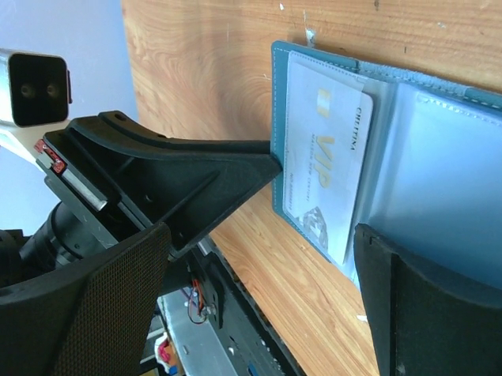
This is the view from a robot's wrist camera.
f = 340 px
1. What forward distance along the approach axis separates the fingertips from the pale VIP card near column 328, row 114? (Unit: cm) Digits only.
3.6
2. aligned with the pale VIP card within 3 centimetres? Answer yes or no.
No
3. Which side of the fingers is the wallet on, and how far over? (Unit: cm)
right: 6.3
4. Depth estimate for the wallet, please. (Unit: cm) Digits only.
9.8
